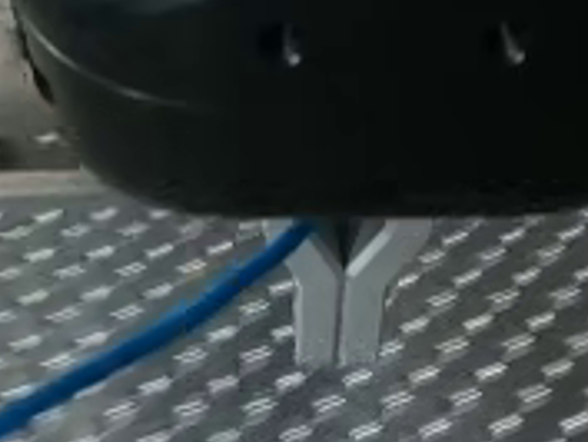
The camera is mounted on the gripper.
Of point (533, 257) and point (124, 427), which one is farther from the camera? Point (533, 257).
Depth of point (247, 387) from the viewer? 293 millimetres.
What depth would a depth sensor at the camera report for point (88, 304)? 317 millimetres.
